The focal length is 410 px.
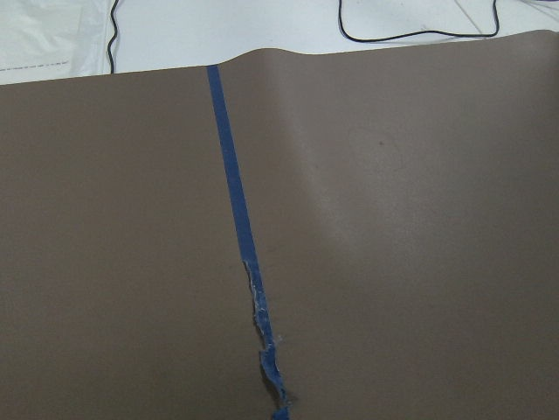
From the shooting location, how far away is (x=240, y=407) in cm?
21.6

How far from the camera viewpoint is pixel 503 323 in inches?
9.74

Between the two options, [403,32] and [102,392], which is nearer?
[102,392]

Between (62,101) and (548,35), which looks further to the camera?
(548,35)

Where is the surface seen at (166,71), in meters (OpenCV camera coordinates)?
(-0.101, -0.125, 0.362)

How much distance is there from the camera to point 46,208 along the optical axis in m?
0.28

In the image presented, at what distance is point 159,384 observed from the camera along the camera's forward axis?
221 mm

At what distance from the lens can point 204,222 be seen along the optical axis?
0.28 metres

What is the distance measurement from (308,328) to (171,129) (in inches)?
7.41

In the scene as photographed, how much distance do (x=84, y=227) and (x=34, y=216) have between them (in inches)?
1.41

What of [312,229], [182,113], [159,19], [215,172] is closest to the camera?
[312,229]

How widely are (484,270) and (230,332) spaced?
0.553ft

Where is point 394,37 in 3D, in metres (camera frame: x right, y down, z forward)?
(0.165, -0.253, 0.587)

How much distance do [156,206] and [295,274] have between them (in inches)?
4.26

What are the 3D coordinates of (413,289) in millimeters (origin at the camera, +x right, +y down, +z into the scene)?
(85, 49, 257)

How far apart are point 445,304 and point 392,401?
0.227 ft

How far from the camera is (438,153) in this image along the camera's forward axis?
0.32 meters

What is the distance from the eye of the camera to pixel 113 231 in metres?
0.27

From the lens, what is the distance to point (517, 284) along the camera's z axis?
0.26 m

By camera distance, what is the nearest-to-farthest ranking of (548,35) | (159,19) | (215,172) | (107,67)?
(215,172)
(548,35)
(107,67)
(159,19)

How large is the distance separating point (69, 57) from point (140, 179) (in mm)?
338

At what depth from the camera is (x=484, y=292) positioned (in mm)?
258

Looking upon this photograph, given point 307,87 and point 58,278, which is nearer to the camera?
point 58,278
